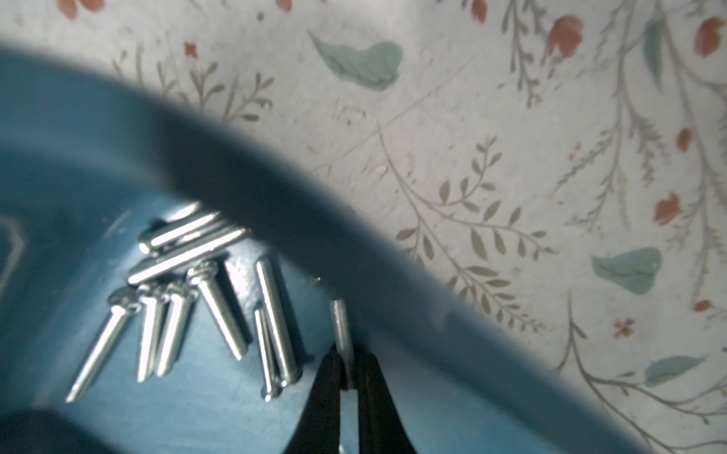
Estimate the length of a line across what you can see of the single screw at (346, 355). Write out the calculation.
True span ≈ 3.4 cm
Endpoints: (336, 299), (352, 389)
Span in pixels = √((352 - 336)² + (389 - 299)²) = 91 px
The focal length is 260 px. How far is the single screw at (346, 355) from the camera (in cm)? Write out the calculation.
Depth = focal length · true span / span in pixels = 260 · 3.4 / 91 = 9.7 cm
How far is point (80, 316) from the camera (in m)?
0.080
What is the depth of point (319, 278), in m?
0.089
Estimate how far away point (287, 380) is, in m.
0.093
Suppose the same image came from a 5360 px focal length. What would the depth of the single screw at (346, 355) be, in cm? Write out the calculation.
Depth = focal length · true span / span in pixels = 5360 · 3.4 / 91 = 200.3 cm
